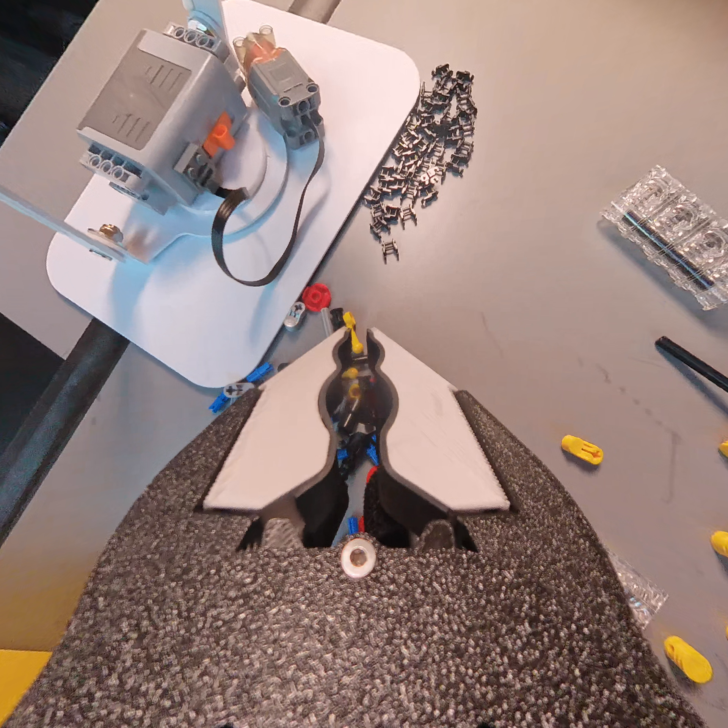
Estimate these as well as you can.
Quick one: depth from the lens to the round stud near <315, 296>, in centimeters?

The camera is 17.0 cm from the round stud near <315, 296>.

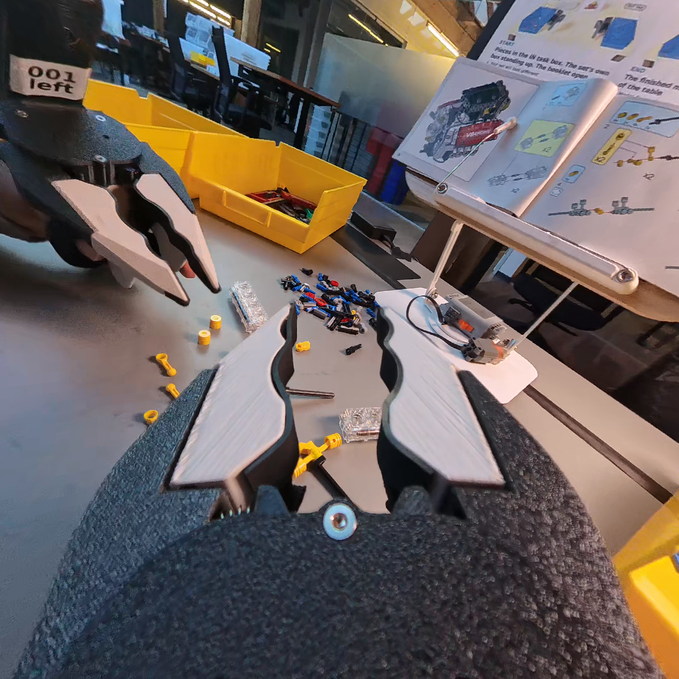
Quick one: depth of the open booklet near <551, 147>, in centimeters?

The camera is 27.6 cm from the open booklet near <551, 147>.

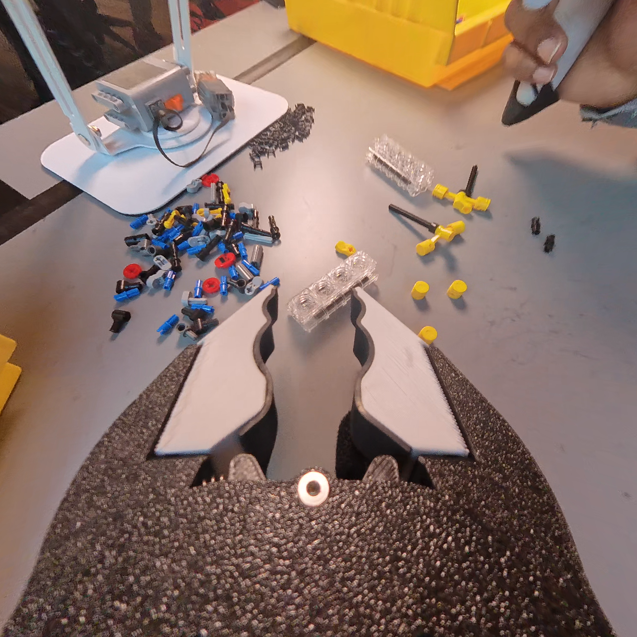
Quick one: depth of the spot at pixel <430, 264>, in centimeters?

The camera is 20.4 cm from the spot at pixel <430, 264>.

